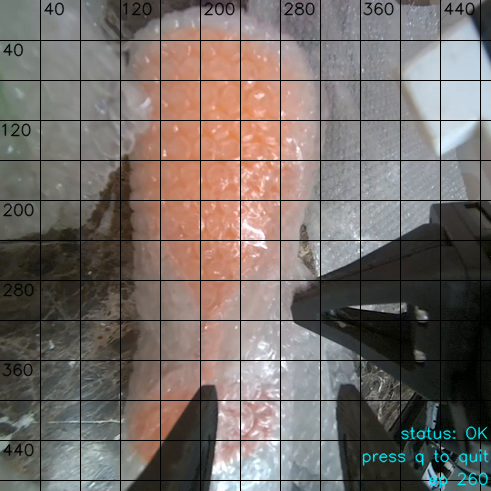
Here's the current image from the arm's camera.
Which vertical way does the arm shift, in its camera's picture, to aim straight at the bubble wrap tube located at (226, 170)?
Shift up.

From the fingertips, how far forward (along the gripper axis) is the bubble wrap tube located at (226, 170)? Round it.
It's 2 in.

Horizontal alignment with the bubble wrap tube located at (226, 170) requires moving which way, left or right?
left

